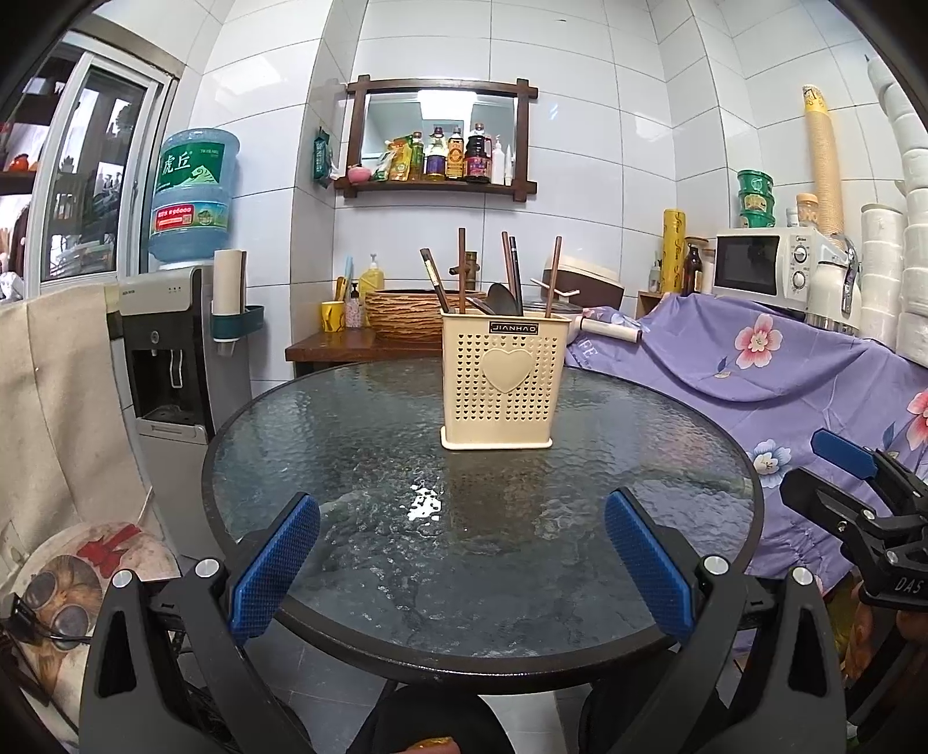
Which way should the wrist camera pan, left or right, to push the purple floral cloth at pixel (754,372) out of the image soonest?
left
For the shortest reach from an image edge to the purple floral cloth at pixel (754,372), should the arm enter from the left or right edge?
right
